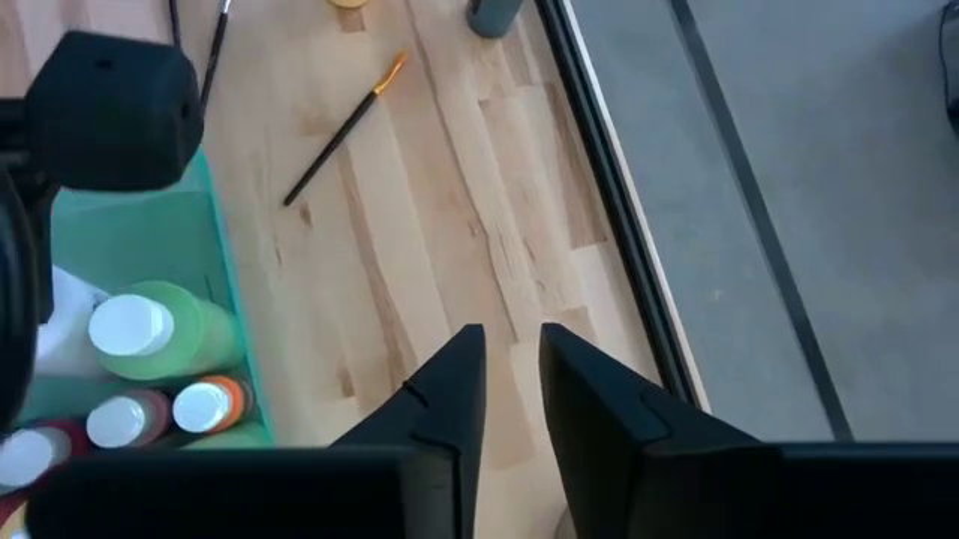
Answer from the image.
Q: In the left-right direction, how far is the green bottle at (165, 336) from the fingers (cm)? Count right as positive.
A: -15.7
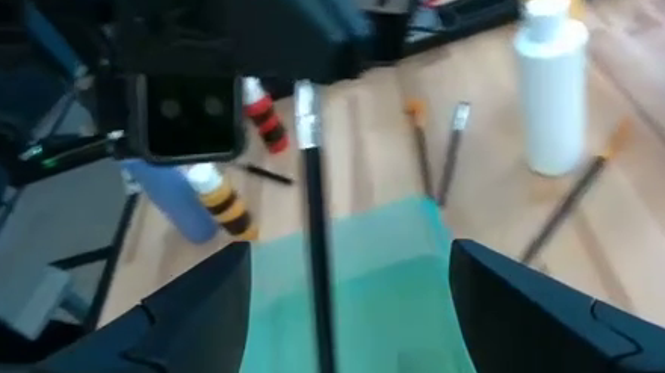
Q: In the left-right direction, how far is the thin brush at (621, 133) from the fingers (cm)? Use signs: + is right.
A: 27.4
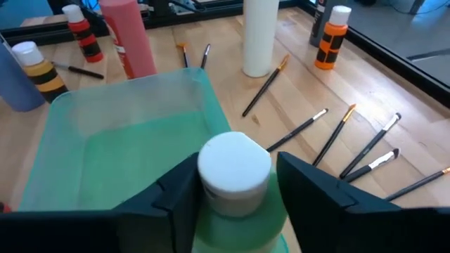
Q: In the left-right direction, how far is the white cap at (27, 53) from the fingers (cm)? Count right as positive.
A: -26.5
